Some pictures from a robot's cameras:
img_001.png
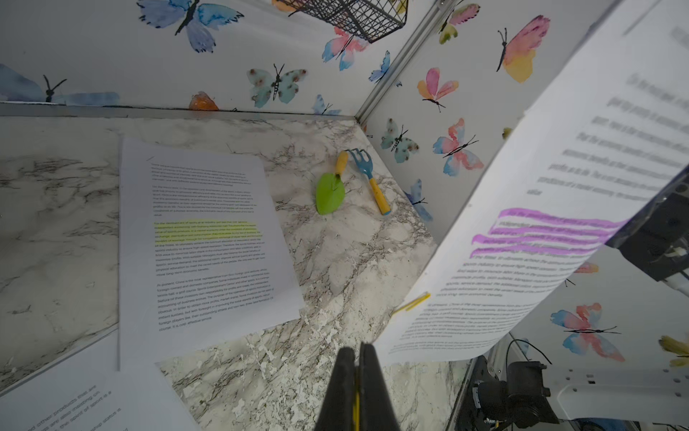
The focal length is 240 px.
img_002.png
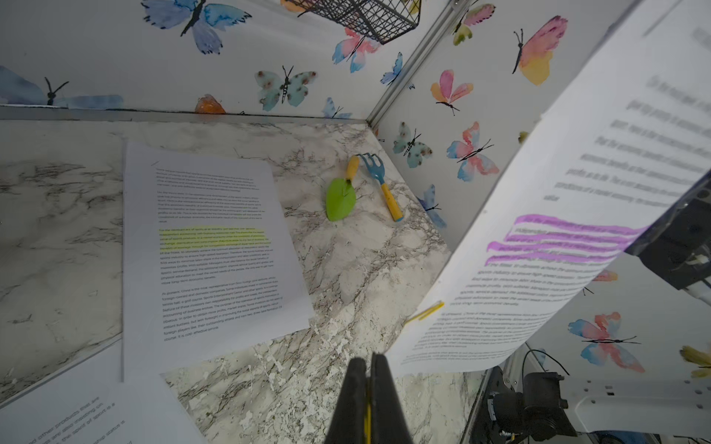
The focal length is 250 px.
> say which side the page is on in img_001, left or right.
left
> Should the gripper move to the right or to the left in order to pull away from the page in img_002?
right
